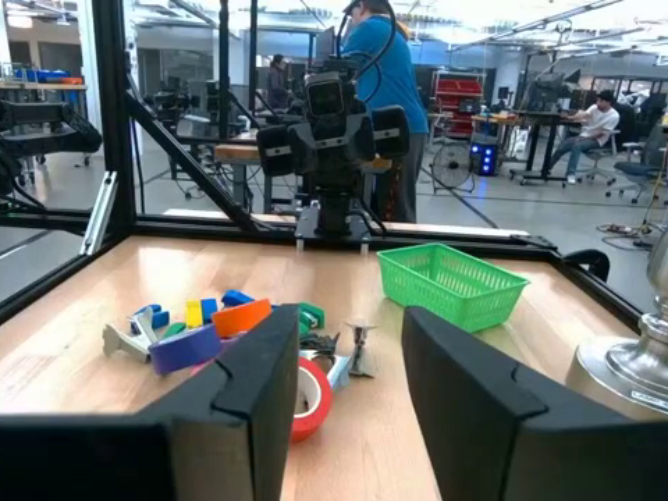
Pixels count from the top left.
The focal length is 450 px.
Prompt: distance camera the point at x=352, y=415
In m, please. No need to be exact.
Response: The point at x=352, y=415 sits about 0.37 m away.

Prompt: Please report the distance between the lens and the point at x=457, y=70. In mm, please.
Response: Estimated at 4737 mm.

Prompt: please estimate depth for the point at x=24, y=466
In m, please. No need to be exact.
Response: Somewhere near 0.03 m.

